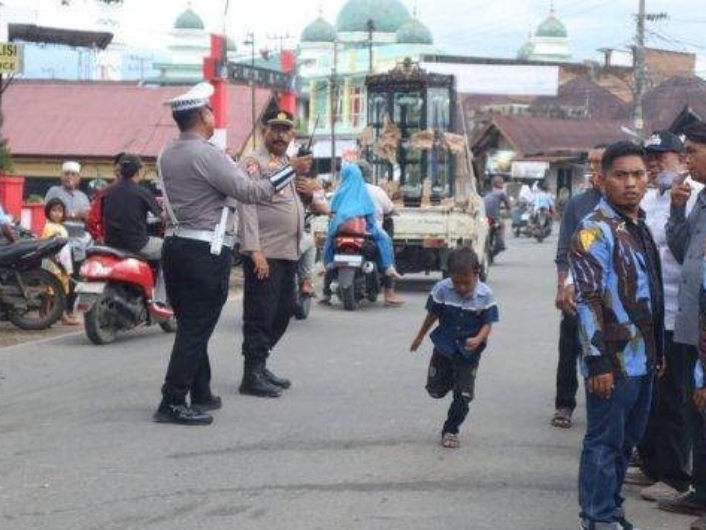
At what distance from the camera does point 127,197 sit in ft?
41.7

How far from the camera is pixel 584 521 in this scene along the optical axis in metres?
5.81

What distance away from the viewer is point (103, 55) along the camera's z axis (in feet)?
219

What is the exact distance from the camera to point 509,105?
73197mm

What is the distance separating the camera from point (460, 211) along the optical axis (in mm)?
19013

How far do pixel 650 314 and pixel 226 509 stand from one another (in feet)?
7.03

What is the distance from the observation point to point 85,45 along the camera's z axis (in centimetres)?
4969

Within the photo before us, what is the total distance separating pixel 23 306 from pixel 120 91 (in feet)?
99.1

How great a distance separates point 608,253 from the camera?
18.7 ft

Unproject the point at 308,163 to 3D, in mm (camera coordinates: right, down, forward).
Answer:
(-271, -614, 8126)

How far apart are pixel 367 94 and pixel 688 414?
57.5 feet

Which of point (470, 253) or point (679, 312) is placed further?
point (470, 253)

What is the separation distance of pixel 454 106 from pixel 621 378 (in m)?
18.3

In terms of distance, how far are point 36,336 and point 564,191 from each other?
45128 mm

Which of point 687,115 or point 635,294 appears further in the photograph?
point 687,115

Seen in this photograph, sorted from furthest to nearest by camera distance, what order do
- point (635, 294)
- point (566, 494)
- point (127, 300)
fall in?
point (127, 300) > point (566, 494) > point (635, 294)

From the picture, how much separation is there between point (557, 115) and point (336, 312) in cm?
5645

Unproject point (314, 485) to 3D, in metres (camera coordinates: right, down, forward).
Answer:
(-0.20, 1.12, 6.79)

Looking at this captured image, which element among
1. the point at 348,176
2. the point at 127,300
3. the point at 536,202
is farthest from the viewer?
the point at 536,202

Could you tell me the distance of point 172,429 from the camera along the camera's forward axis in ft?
26.7

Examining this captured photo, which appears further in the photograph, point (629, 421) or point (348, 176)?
point (348, 176)

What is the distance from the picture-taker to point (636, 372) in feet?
18.6

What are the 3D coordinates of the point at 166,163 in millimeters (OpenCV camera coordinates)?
(-1156, -629, 8286)
